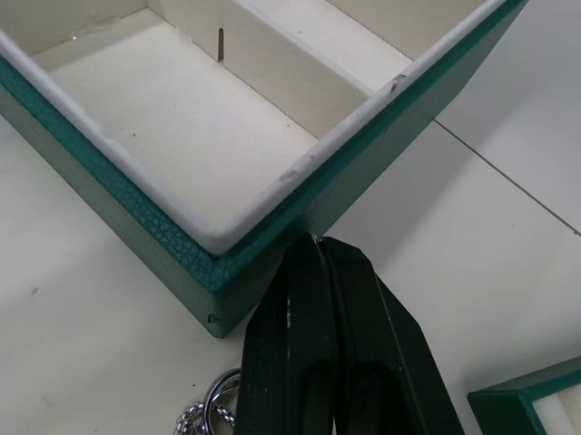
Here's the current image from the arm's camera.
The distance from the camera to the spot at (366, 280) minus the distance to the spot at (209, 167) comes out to -7.5 centimeters.
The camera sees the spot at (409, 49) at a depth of 19.4 centimeters.
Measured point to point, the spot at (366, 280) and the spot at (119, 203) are 5.1 centimeters apart.
